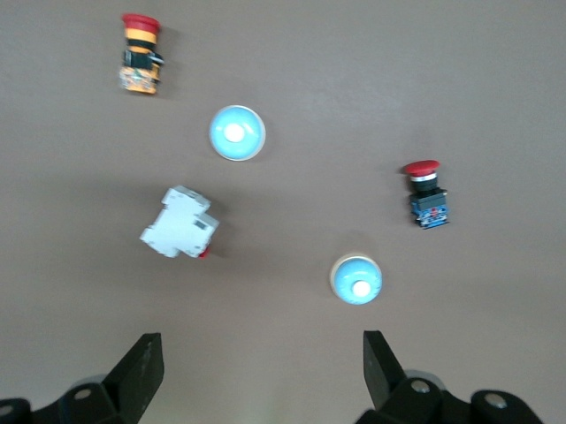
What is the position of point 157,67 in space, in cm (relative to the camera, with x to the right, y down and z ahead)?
(-14.4, -16.6, 38.6)

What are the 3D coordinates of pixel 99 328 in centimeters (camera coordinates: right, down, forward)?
(-25.3, 15.7, 46.2)

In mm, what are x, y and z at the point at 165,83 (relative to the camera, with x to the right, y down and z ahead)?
(-139, -152, 398)

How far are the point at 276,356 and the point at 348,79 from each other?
0.38 m

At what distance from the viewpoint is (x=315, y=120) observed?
41.1cm

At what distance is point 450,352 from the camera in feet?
1.58

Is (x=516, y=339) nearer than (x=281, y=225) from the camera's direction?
No

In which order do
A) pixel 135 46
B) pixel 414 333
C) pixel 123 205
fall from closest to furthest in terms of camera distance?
pixel 135 46 → pixel 123 205 → pixel 414 333

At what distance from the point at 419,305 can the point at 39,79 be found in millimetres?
551

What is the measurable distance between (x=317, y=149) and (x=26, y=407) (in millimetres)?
365

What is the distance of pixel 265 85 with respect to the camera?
401 millimetres

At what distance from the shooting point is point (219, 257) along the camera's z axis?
445 millimetres

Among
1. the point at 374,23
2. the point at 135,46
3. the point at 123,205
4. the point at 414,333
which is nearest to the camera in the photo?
the point at 135,46

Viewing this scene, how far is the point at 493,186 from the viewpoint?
1.413 ft

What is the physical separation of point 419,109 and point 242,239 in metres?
0.27

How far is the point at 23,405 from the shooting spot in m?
0.10

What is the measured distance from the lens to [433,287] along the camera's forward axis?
0.46 meters

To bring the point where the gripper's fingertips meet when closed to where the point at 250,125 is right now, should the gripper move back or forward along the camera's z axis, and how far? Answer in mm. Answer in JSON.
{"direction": "forward", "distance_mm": 214}

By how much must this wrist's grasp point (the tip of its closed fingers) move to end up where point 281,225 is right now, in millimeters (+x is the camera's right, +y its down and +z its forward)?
(7, -44, 274)

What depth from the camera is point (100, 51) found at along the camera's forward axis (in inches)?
15.33

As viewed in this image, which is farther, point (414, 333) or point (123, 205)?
point (414, 333)

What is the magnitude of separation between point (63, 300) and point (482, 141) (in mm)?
579

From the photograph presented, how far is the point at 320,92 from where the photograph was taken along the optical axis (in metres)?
0.40

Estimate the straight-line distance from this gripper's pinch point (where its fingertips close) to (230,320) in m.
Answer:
0.32

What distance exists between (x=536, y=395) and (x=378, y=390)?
54.1 cm

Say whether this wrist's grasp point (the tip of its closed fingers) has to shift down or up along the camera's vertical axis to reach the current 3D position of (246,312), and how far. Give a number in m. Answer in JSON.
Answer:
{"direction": "down", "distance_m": 0.074}

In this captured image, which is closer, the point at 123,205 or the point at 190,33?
the point at 190,33
